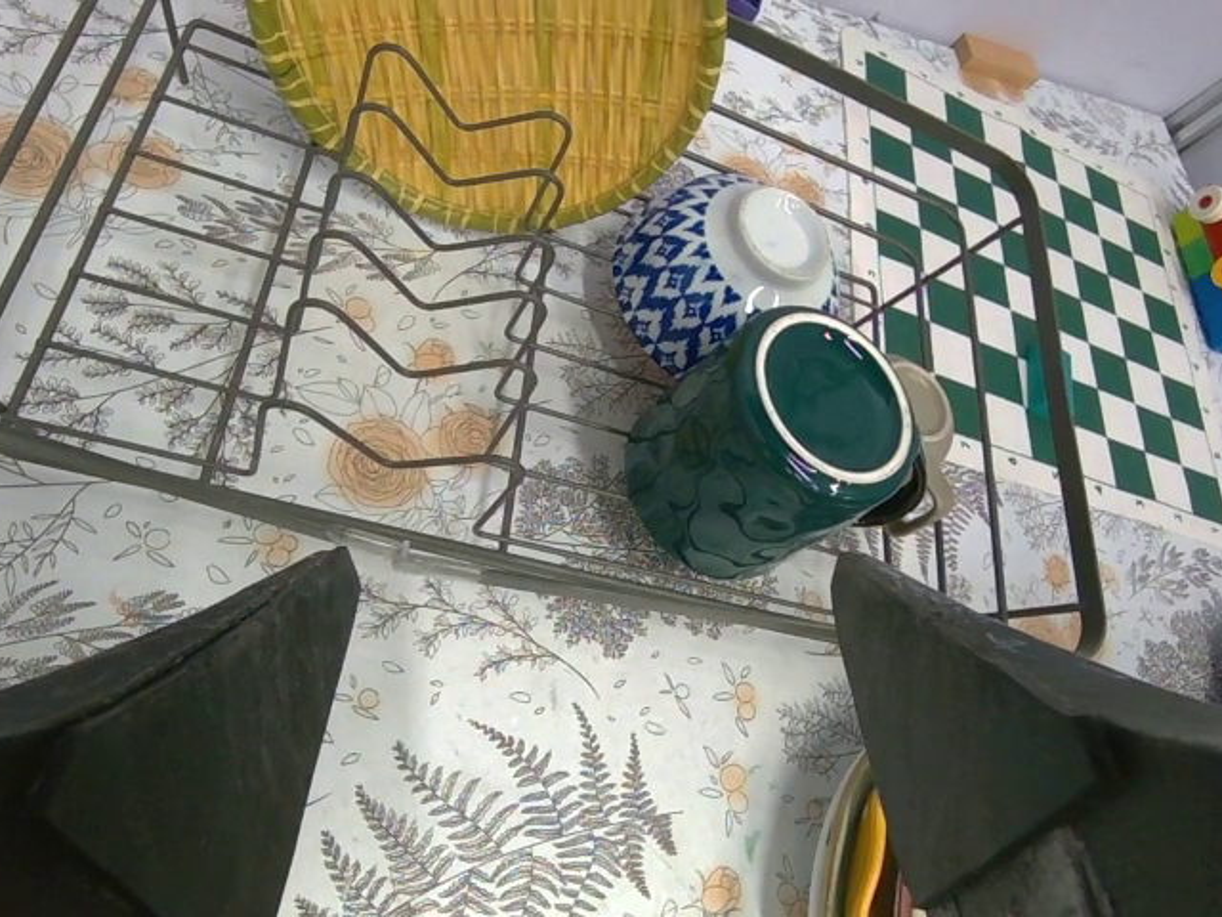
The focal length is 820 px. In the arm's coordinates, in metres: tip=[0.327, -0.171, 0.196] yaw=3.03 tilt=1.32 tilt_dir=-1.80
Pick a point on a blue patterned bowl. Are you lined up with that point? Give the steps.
Blue patterned bowl: at (722, 256)
Spot straight below the gripper: (390, 707)
Error right in the image ≈ 0.109 m
Error up in the image ≈ 0.185 m
Image right, in the arm's axes = (cos(yaw), sin(yaw)) = (cos(3.03), sin(3.03)) = (-0.994, 0.111)
Image up, in the arm's axes = (-sin(yaw), cos(yaw)) = (-0.111, -0.994)
Move = error right * image right + error up * image up = 0.109 * (-0.994, 0.111) + 0.185 * (-0.111, -0.994) = (-0.129, -0.172) m
New position = tip + move = (0.327, -0.171) + (-0.129, -0.172) = (0.198, -0.343) m
Distance to move = sqrt((-0.129)^2 + (-0.172)^2) = 0.215 m
Lined up (within 0.02 m)? 0.215 >= 0.02, so no
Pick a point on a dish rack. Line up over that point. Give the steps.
Dish rack: at (587, 558)
Spot straight below the gripper: (390, 707)
Error right in the image ≈ 0.070 m
Error up in the image ≈ 0.060 m
Image right, in the arm's axes = (cos(yaw), sin(yaw)) = (cos(3.03), sin(3.03)) = (-0.994, 0.111)
Image up, in the arm's axes = (-sin(yaw), cos(yaw)) = (-0.111, -0.994)
Move = error right * image right + error up * image up = 0.070 * (-0.994, 0.111) + 0.060 * (-0.111, -0.994) = (-0.076, -0.052) m
New position = tip + move = (0.327, -0.171) + (-0.076, -0.052) = (0.251, -0.223) m
Distance to move = sqrt((-0.076)^2 + (-0.052)^2) = 0.092 m
Lined up before moving (within 0.02 m)? 0.092 >= 0.02, so no
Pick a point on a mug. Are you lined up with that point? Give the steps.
Mug: at (772, 449)
Spot straight below the gripper: (390, 707)
Error right in the image ≈ 0.099 m
Error up in the image ≈ 0.077 m
Image right, in the arm's axes = (cos(yaw), sin(yaw)) = (cos(3.03), sin(3.03)) = (-0.994, 0.111)
Image up, in the arm's axes = (-sin(yaw), cos(yaw)) = (-0.111, -0.994)
Move = error right * image right + error up * image up = 0.099 * (-0.994, 0.111) + 0.077 * (-0.111, -0.994) = (-0.107, -0.066) m
New position = tip + move = (0.327, -0.171) + (-0.107, -0.066) = (0.220, -0.237) m
Distance to move = sqrt((-0.107)^2 + (-0.066)^2) = 0.126 m
Lined up (within 0.02 m)? 0.126 >= 0.02, so no
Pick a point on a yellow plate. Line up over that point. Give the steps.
Yellow plate: at (610, 62)
Spot straight below the gripper: (390, 707)
Error right in the image ≈ 0.041 m
Error up in the image ≈ 0.237 m
Image right, in the arm's axes = (cos(yaw), sin(yaw)) = (cos(3.03), sin(3.03)) = (-0.994, 0.111)
Image up, in the arm's axes = (-sin(yaw), cos(yaw)) = (-0.111, -0.994)
Move = error right * image right + error up * image up = 0.041 * (-0.994, 0.111) + 0.237 * (-0.111, -0.994) = (-0.067, -0.231) m
New position = tip + move = (0.327, -0.171) + (-0.067, -0.231) = (0.260, -0.402) m
Distance to move = sqrt((-0.067)^2 + (-0.231)^2) = 0.241 m
Lined up before moving (within 0.02 m)? 0.241 >= 0.02, so no
